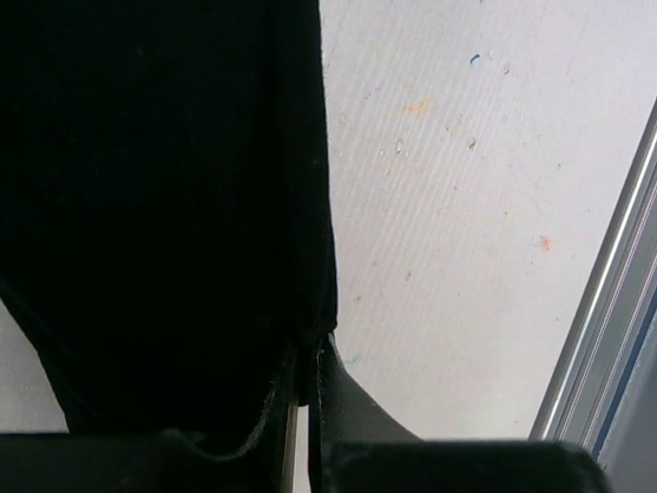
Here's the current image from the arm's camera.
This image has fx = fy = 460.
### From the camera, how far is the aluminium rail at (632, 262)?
approximately 10 inches

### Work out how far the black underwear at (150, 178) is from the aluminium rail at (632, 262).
approximately 10 inches

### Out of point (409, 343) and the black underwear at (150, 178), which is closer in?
the black underwear at (150, 178)

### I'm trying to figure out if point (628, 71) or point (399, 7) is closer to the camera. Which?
point (399, 7)

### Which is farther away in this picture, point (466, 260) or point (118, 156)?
point (466, 260)

